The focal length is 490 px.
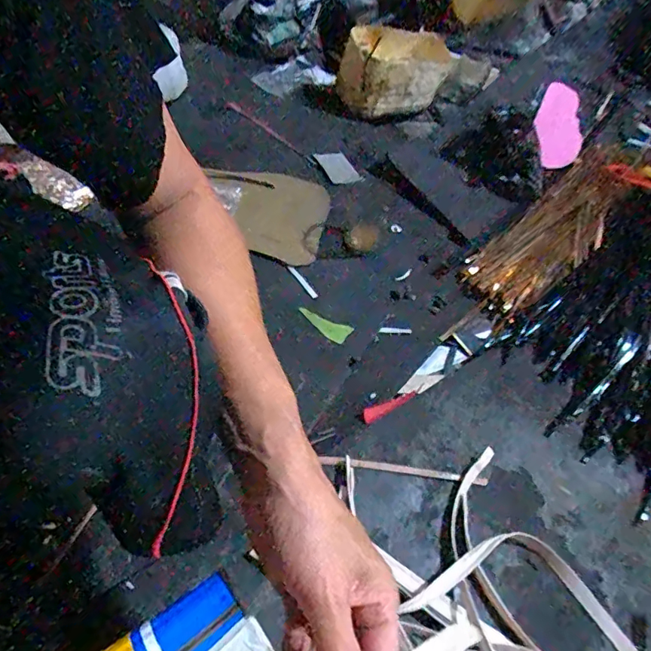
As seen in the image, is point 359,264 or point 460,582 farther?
point 359,264

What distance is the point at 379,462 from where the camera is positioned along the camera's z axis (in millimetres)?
548

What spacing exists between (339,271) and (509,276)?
251 mm

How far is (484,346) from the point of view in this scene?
676mm

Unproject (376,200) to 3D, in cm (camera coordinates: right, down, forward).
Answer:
(7.8, -19.2, 75.3)

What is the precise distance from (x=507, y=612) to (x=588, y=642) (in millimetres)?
78

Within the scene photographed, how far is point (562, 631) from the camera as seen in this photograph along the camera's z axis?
459mm

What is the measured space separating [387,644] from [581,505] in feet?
1.156

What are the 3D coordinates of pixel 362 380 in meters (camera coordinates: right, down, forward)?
(0.047, 0.070, 0.625)

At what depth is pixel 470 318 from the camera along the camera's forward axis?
2.300ft

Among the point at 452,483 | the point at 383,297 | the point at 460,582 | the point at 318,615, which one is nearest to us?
the point at 318,615

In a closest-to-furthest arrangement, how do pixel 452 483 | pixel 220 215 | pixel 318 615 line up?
pixel 318 615 → pixel 220 215 → pixel 452 483

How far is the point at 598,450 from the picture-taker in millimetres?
553

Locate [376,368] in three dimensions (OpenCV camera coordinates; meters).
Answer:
(0.066, 0.057, 0.637)

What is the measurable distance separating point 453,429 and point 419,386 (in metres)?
0.071

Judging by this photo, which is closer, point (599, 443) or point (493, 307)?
point (599, 443)

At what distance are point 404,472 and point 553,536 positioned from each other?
6.42 inches

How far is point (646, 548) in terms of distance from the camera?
0.502 metres

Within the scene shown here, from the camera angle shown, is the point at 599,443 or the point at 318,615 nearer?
the point at 318,615

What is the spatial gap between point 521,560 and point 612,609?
9.0 cm

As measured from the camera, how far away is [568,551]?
1.636 feet

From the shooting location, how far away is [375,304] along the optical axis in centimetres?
68.9

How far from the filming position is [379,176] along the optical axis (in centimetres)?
76.4
